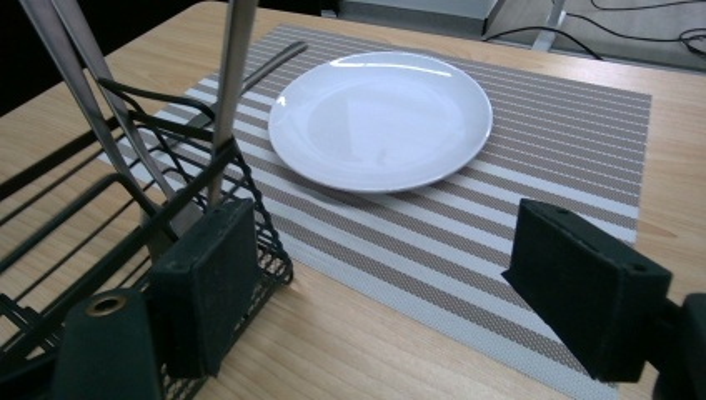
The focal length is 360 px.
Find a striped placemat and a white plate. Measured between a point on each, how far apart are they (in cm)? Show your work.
Striped placemat: pixel (415, 245), depth ≈ 25.7 cm
White plate: pixel (380, 120), depth ≈ 34.1 cm
Offset in the image plane ≈ 10.8 cm
Depth offset = 34.1 - 25.7 = 8.4 cm
Total distance = √(offset in the image plane² + depth offset²) = √(10.8² + 8.4²) = 13.7 cm
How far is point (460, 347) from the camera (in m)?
0.21
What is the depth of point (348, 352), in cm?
21.6
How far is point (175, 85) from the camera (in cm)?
42.8
